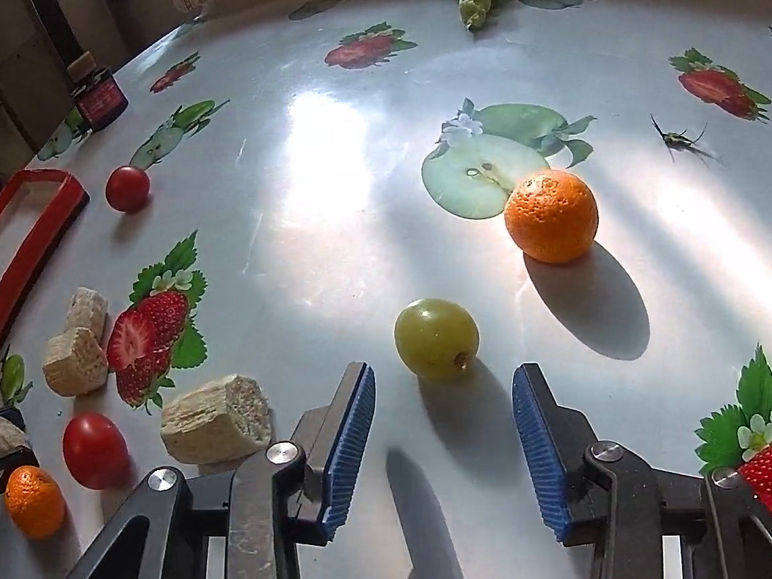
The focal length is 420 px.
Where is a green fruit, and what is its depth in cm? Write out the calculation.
Position in the image: (436, 336)
Endpoints: (394, 336), (478, 343)
Size in pixels = √((478 - 394)² + (343 - 336)²) = 84 px
Real size ≈ 2.7 cm
Depth = focal length × real size / size in pixels = 420 × 2.7 / 84 = 13.5 cm
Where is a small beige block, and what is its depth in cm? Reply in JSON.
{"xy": [221, 421], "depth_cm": 11.2}
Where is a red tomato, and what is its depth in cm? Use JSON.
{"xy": [127, 187], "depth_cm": 21.1}
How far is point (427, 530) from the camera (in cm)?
10.8
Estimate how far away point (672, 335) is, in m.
0.133
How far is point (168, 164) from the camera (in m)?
0.249
